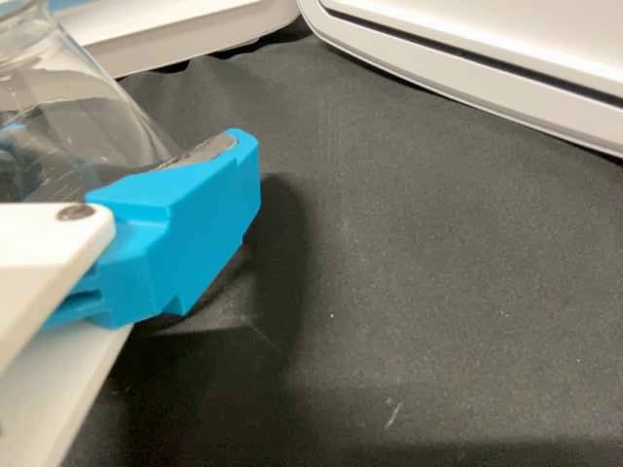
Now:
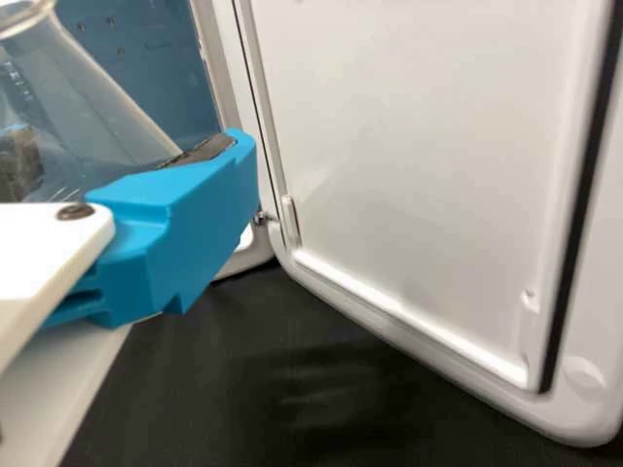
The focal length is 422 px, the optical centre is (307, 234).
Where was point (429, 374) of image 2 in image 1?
[512, 132]
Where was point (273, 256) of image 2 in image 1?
[294, 19]
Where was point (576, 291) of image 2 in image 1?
out of view
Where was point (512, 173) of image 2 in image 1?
out of view
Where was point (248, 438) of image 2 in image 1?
[272, 206]
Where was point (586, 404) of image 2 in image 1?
out of view
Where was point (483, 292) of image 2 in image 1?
out of view
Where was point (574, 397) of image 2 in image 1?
out of view
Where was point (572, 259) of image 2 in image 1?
out of view
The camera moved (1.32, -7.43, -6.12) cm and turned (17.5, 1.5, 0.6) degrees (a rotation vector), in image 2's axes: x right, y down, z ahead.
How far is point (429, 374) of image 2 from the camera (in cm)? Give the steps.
Match in image 1: (512, 132)
Lens distortion: small
With the camera's turn undone = (512, 132) rotated by (-17.5, -1.5, -0.6) degrees = (493, 261)
Parallax in y = 261 − 374 = -113 px
Pixels from centre = 261 − 234 = 27 px
Depth = (focal length × move down − pixels from centre × move ahead) ÷ parallax = (422 × (-7.43) − 27 × (-6.12)) ÷ (-113) = (-3135.46 − (-165.24)) ÷ (-113) = -2970.22 ÷ (-113) = 26.3 cm
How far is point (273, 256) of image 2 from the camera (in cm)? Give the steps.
Match in image 1: (294, 19)
Lens distortion: small
With the camera's turn undone = (294, 19) rotated by (-17.5, -1.5, -0.6) degrees = (283, 163)
Parallax in y = 163 − 256 = -93 px
Pixels from centre = 163 − 234 = -71 px
Depth = (focal length × move down − pixels from centre × move ahead) ÷ parallax = (422 × (-7.43) − (-71) × (-6.12)) ÷ (-93) = (-3135.46 − 434.52) ÷ (-93) = -3569.98 ÷ (-93) = 38.4 cm
